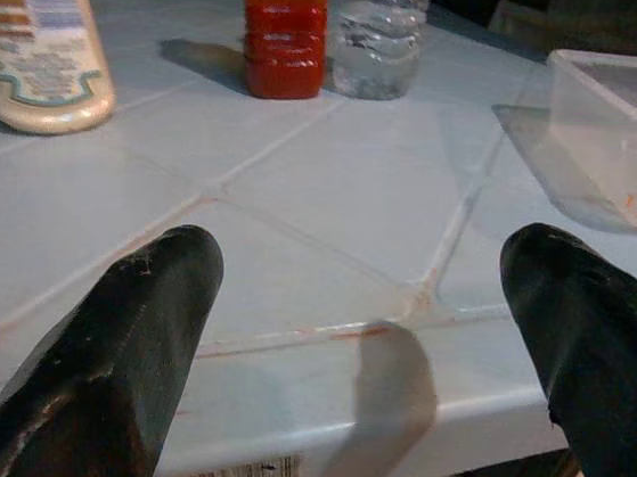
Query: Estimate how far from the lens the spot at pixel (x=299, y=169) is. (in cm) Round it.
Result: 24
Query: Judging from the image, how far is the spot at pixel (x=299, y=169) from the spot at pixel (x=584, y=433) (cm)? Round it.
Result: 19
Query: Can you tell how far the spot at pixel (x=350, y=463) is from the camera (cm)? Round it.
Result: 12
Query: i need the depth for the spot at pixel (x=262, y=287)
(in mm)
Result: 161
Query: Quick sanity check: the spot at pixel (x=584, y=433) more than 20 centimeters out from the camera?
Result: no
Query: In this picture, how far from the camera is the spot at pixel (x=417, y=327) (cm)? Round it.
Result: 15
